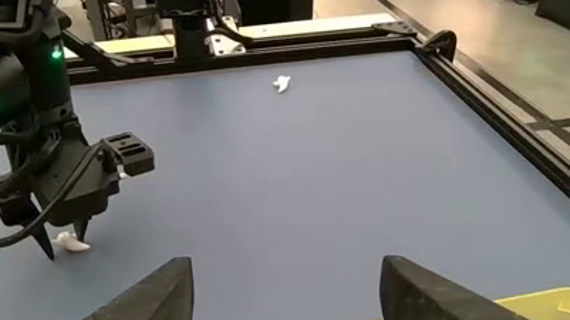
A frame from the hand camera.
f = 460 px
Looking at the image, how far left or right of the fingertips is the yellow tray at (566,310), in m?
Right by 0.206 metres
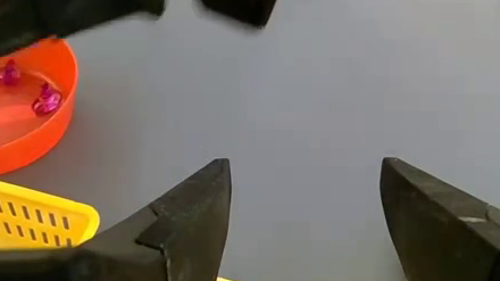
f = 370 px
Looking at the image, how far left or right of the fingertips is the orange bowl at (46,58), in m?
Left by 0.183 metres
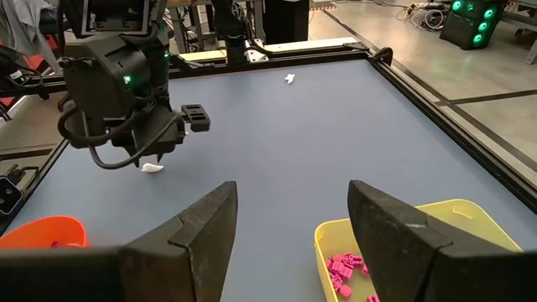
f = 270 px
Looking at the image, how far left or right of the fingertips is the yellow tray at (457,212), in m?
Right by 0.206 metres
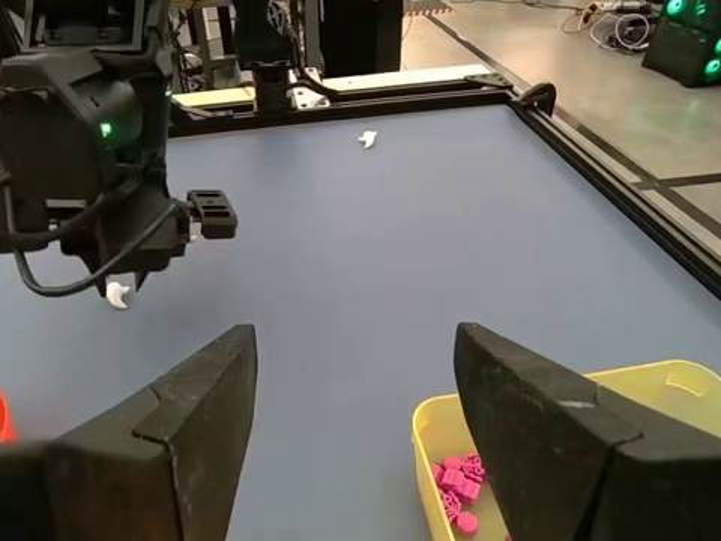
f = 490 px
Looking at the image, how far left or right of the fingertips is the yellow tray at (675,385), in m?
Right by 0.217 metres
